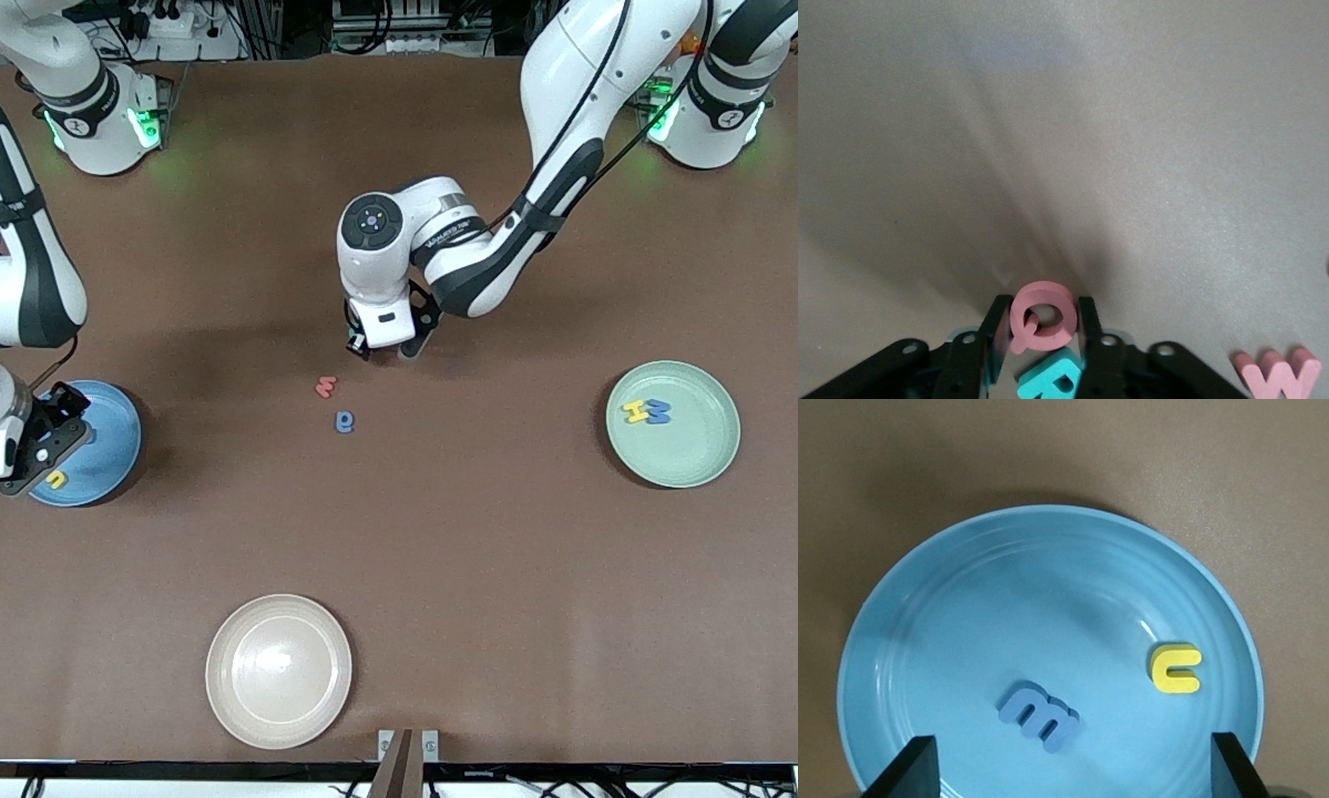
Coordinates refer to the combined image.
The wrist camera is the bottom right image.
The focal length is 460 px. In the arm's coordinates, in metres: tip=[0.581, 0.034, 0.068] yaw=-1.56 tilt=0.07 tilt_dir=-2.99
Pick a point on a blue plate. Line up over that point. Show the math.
Blue plate: pixel (1078, 595)
Where the gripper would land: (1082, 666)
Error right in the image ≈ -0.001 m
Error up in the image ≈ 0.037 m
Image right, in the arm's axes = (cos(yaw), sin(yaw)) = (cos(-1.56), sin(-1.56)) = (0.011, -1.000)
Image up, in the arm's axes = (-sin(yaw), cos(yaw)) = (1.000, 0.011)
Move = error right × image right + error up × image up = -0.001 × (0.011, -1.000) + 0.037 × (1.000, 0.011) = (0.037, 0.001) m
Target = tip + move = (0.581, 0.034) + (0.037, 0.001) = (0.618, 0.035) m
Distance to move = √(0.037² + 0.001²) = 0.037 m
Lined up to begin with (within 0.02 m)? 0.037 ≥ 0.02, so no
